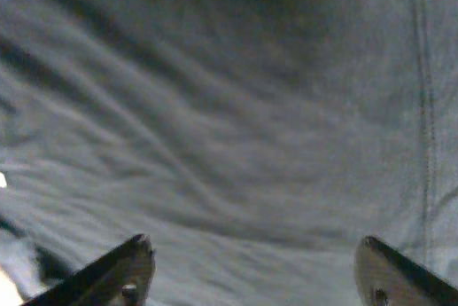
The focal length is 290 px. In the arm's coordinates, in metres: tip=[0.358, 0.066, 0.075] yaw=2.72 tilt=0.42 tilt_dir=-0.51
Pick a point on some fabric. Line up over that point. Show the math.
Fabric: at (255, 123)
Spot straight below the gripper: (315, 152)
Offset right in the image ≈ -0.038 m
Offset up in the image ≈ 0.012 m
Image right, in the arm's axes = (cos(yaw), sin(yaw)) = (cos(2.72), sin(2.72)) = (-0.912, 0.409)
Image up, in the arm's axes = (-sin(yaw), cos(yaw)) = (-0.409, -0.912)
Move = offset right × image right + offset up × image up = -0.038 × (-0.912, 0.409) + 0.012 × (-0.409, -0.912) = (0.030, -0.026) m
Target = tip + move = (0.358, 0.066) + (0.030, -0.026) = (0.388, 0.040) m
Length of the move = √(0.030² + (-0.026)²) = 0.040 m
Lined up to begin with (within 0.02 m)? 0.040 ≥ 0.02, so no
